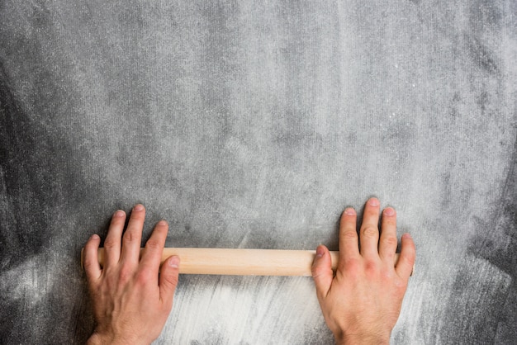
Does the wooden rolling pin at 242,260 lie beyond 45 cm of the camera?
1. No
2. Yes
2

How far is point 225,29 from me, looking through this camera?
1. 88.6 cm
2. 174.6 cm
3. 344.2 cm
4. 44.9 cm
1

From the viewpoint of this shot, is point 253,285 under 46 cm away?
1. Yes
2. No
2

